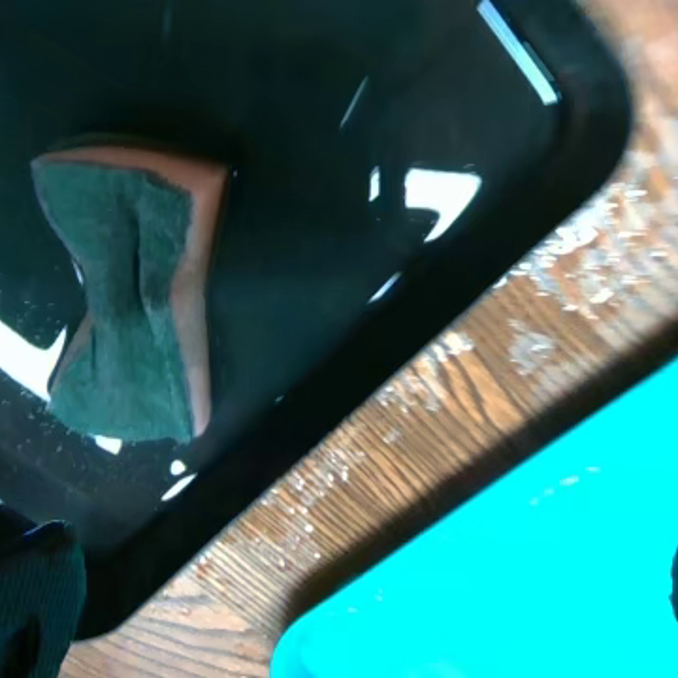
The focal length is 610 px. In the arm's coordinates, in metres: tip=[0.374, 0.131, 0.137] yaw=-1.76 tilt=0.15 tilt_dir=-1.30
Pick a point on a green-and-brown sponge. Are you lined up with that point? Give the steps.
Green-and-brown sponge: at (123, 292)
Spot straight below the gripper: (327, 293)
Gap right in the image ≈ -0.062 m
Gap up in the image ≈ 0.011 m
Image right, in the arm's axes = (cos(yaw), sin(yaw)) = (cos(-1.76), sin(-1.76)) = (-0.188, -0.982)
Image up, in the arm's axes = (-sin(yaw), cos(yaw)) = (0.982, -0.188)
Move = gap right × image right + gap up × image up = -0.062 × (-0.188, -0.982) + 0.011 × (0.982, -0.188) = (0.022, 0.059) m
New position = tip + move = (0.374, 0.131) + (0.022, 0.059) = (0.396, 0.190) m
Distance to move = √(0.022² + 0.059²) = 0.063 m
Lined up (within 0.02 m)? 0.063 ≥ 0.02, so no
